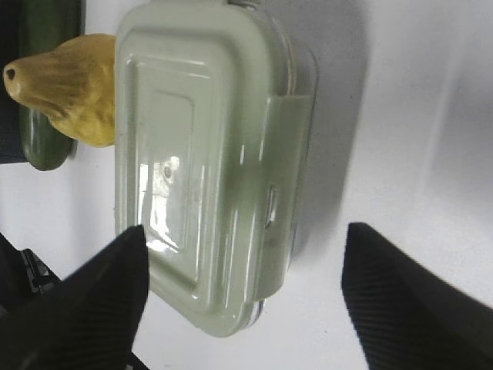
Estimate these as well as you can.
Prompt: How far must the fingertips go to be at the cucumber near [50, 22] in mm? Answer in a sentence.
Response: That's about 276 mm.

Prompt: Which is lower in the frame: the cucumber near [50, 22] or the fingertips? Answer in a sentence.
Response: In the frame, the fingertips appear lower than the cucumber near [50, 22].

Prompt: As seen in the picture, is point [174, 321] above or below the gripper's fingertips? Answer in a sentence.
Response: In the picture, point [174, 321] is below the gripper's fingertips.

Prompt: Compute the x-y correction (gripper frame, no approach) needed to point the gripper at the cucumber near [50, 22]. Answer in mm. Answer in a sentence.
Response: You'd move 148 mm to the left and 55 mm up.

